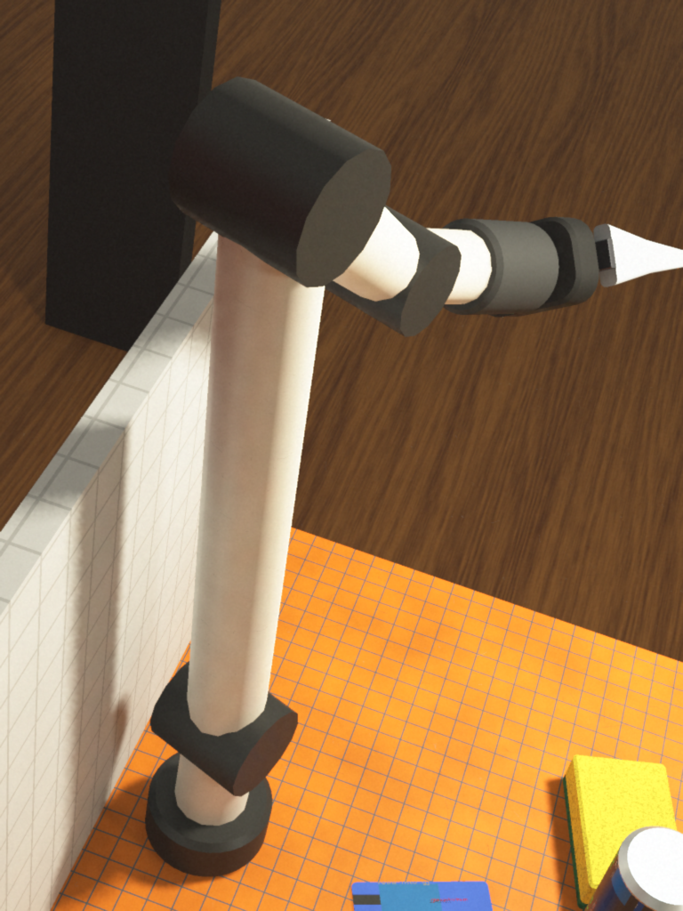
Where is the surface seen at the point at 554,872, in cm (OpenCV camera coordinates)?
(13.4, 26.2, 90.4)

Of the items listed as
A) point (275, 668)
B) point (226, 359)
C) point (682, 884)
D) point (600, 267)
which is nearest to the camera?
point (226, 359)

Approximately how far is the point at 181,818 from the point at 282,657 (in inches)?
6.69

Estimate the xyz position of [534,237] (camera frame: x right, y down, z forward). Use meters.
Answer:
(0.117, -0.133, 0.873)

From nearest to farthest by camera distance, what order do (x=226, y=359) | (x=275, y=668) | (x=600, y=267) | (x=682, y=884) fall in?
1. (x=226, y=359)
2. (x=682, y=884)
3. (x=600, y=267)
4. (x=275, y=668)

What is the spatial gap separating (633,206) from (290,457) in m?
2.37

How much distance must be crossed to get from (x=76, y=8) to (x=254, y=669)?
1.42m

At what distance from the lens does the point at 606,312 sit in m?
2.59

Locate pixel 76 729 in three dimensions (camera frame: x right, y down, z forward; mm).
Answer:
(-137, 142, 744)

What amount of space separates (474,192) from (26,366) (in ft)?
3.35

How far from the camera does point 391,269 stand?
0.71 meters

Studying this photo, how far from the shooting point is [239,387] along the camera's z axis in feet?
1.95

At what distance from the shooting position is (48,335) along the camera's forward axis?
7.529 feet

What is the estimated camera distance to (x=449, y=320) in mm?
2499

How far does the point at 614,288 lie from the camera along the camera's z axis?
8.704 ft

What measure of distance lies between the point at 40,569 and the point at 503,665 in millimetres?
502

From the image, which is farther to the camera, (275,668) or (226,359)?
(275,668)

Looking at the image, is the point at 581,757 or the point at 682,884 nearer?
the point at 682,884

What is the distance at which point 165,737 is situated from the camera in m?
0.81

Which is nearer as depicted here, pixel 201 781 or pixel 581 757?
pixel 201 781

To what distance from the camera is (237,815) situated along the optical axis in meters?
0.85

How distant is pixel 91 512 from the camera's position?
63.6cm
